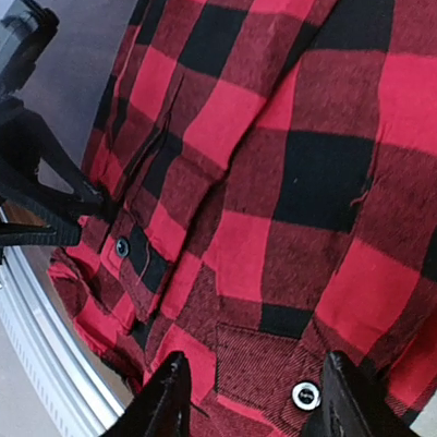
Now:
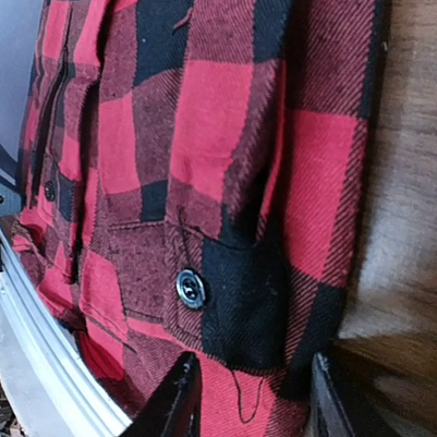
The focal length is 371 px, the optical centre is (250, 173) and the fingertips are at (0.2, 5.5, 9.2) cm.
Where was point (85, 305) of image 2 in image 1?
[149, 363]
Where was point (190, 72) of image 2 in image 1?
[358, 252]
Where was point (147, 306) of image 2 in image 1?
[247, 393]
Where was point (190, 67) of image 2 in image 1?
[359, 247]
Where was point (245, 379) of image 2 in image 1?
out of view
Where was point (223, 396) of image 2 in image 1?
out of view
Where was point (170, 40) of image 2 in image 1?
[335, 204]
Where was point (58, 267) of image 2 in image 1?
[116, 317]
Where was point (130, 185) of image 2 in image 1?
[249, 296]
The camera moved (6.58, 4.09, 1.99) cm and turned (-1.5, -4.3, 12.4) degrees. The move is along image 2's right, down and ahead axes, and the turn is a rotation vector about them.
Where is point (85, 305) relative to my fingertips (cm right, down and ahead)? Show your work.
Match in image 1: (149, 363)
Lens distortion: too large to triangulate
Depth by eye ≈ 15.8 cm
Right of the camera ≈ -7.9 cm
Down from the camera ≈ 6.4 cm
From the fingertips = (right, down, depth) − fingertips = (-7.9, 6.4, 15.8) − (0.2, 5.5, 9.2) = (-8.1, 0.9, 6.6) cm
Between the fingers? no
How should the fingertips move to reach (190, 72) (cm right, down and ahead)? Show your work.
Match in image 1: (358, 252)
Lens distortion: small
With the camera's turn undone = (358, 252) rotated by (1.5, 4.3, -12.4) degrees = (402, 215)
Disparity in x = 402 − 190 = 212 px
Pixels from centre = 402 − 250 = 152 px
Depth = (focal length × move right − pixels from centre × move ahead) / disparity = (371 × 6.58 − 152 × 1.99) / 212 = (2441.18 − 302.48) / 212 = 2138.7 / 212 = 10.1 cm
Right of the camera = (x − centre x) × depth / focal length = (190 − 250) × 10.1 / 371 = -1.6 cm
Down from the camera = (y − centre y) × depth / focal length = (72 − 173) × 10.1 / 371 = -2.7 cm
From the fingertips = (right, down, depth) − fingertips = (-1.6, -2.7, 10.1) − (0.2, 5.5, 9.2) = (-1.8, -8.2, 0.9) cm
Between the fingers? no
